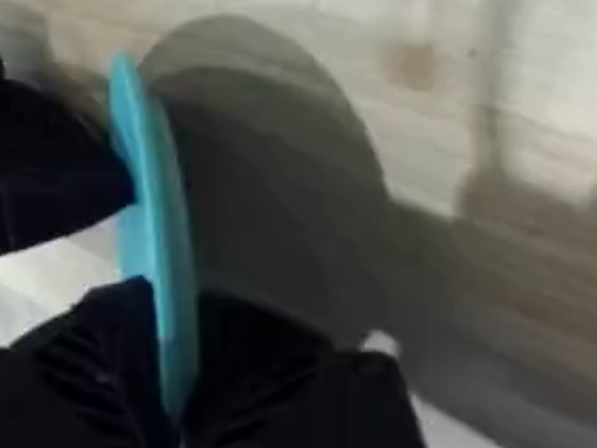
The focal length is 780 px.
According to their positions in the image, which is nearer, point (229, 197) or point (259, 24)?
point (259, 24)

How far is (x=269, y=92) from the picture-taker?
19.9 centimetres

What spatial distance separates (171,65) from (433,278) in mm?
91

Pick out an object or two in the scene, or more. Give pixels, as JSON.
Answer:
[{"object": "plate", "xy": [143, 195]}]

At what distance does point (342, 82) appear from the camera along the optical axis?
185 mm

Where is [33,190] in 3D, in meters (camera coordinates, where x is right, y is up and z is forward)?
(-0.073, 0.009, 0.207)

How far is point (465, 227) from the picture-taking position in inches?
7.16

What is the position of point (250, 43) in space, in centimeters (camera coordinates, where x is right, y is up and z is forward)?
(-1.2, 4.5, 19.6)

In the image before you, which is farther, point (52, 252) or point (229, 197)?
point (52, 252)

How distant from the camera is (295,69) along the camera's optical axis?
19.1cm

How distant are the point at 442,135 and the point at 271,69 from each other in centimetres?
4.6

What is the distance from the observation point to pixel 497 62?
0.163 m

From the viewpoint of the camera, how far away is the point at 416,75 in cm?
17.4

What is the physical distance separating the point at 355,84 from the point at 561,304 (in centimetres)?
6.5

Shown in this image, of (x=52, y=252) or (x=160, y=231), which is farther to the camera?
(x=52, y=252)

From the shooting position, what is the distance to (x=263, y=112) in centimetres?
20.3

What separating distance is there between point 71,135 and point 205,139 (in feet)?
0.148

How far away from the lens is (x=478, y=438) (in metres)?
0.206
